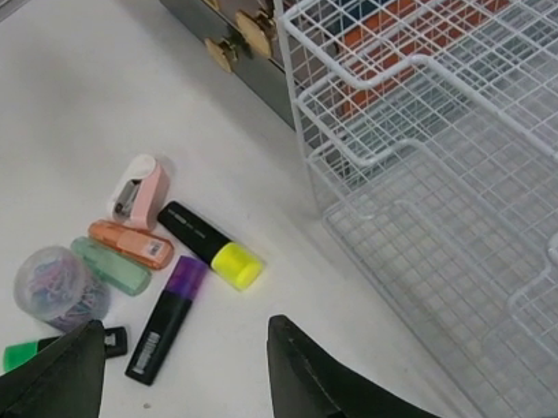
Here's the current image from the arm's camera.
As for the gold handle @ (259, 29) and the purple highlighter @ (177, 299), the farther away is the purple highlighter.
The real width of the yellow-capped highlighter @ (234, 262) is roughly 2.6 centimeters.
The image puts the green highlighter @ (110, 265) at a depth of 45.5 centimeters.
